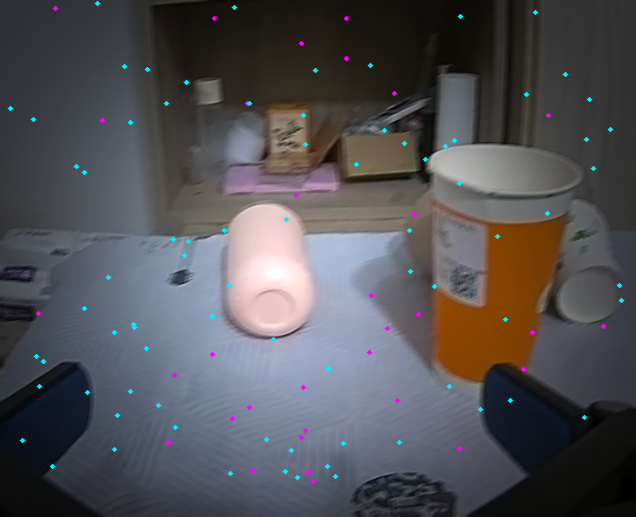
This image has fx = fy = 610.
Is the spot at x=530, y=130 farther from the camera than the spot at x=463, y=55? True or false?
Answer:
false
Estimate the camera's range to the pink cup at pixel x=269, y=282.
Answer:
~39.0cm
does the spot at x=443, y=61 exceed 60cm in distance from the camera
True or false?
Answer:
true
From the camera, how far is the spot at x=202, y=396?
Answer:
~35.4cm
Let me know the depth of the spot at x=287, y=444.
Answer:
~31.7cm
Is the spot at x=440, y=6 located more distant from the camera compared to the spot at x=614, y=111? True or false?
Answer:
true
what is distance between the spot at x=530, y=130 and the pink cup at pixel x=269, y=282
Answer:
~51.2cm
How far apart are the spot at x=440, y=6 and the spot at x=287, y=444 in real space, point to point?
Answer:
~88.7cm
